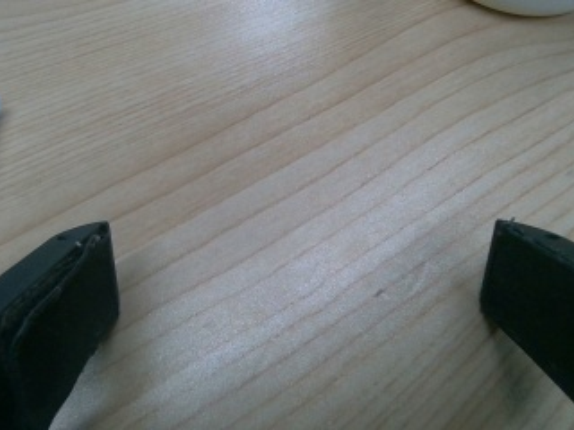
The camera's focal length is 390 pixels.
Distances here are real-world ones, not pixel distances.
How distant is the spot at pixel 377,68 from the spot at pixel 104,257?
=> About 10.8 centimetres.
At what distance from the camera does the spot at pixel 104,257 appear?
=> About 7.6 centimetres.
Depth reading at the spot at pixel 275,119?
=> About 12.3 centimetres.
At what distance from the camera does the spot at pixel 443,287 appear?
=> About 10.2 centimetres.
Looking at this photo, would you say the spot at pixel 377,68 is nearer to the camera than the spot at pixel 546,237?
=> No.
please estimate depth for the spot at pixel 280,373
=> About 8.9 centimetres.
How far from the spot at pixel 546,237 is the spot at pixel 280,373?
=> About 6.1 centimetres.
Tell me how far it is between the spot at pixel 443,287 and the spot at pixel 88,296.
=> About 8.3 centimetres.
